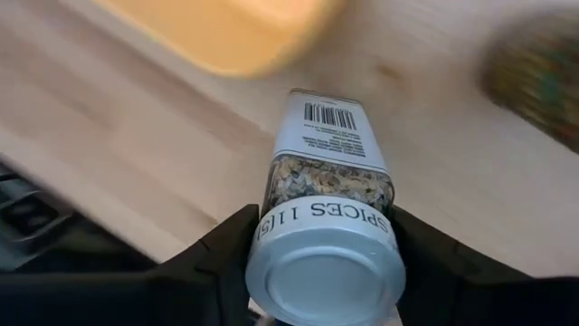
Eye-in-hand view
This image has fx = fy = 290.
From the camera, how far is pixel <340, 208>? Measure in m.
roughly 0.076 meters

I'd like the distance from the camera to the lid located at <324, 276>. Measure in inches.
roughly 3.0 inches

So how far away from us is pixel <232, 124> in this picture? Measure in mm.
roughly 204 millimeters

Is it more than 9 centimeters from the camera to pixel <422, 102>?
yes

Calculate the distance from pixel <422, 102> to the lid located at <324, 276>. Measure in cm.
roughly 12.7 centimeters

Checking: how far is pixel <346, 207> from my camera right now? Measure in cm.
roughly 7.7 centimeters

